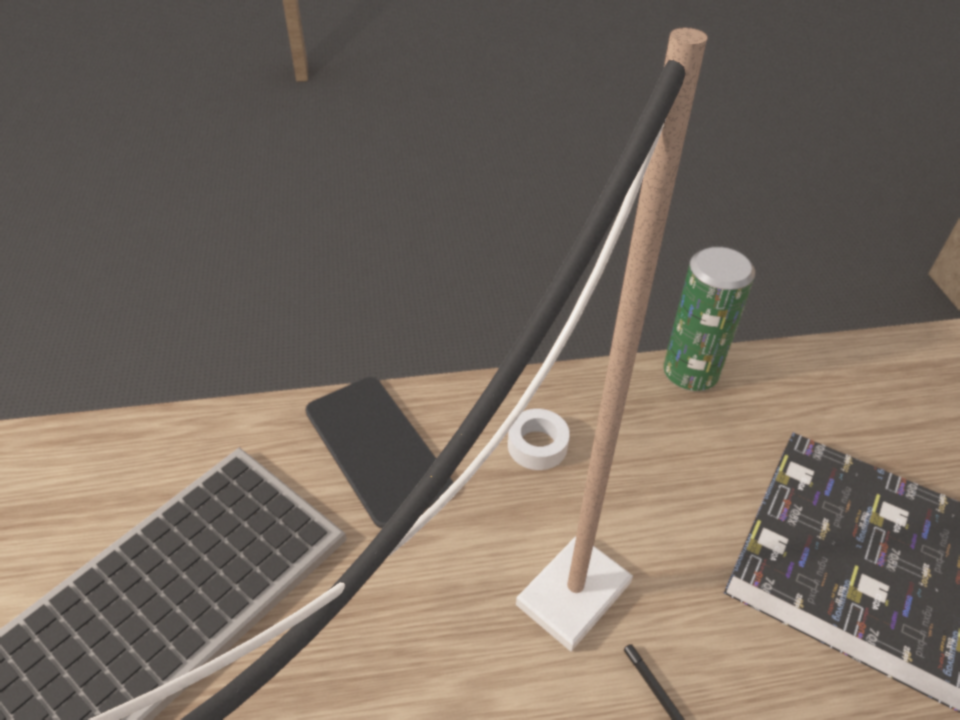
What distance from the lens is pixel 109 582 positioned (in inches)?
22.56

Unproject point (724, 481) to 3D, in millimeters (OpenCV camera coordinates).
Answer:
(207, 103, 657)

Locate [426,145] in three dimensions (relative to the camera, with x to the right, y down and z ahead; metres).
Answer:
(-0.157, -0.629, 2.279)

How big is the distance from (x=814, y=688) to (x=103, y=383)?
58.99 inches

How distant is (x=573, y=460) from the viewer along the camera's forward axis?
67.1 centimetres

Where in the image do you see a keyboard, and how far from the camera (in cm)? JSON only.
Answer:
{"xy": [163, 596], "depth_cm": 56.6}

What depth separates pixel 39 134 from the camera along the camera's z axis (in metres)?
2.300

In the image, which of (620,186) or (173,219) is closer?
(620,186)

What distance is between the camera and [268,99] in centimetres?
245.8

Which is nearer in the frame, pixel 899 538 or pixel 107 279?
pixel 899 538

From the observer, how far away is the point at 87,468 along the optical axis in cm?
66.0

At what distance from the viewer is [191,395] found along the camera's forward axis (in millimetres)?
1603

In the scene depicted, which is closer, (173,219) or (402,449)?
(402,449)

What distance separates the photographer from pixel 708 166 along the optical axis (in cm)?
221.7

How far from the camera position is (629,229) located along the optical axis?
79.06 inches

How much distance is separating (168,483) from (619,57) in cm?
245.1

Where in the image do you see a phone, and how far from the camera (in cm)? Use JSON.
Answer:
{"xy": [372, 446], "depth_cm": 66.9}

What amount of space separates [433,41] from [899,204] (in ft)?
5.310

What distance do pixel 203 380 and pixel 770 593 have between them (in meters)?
1.339
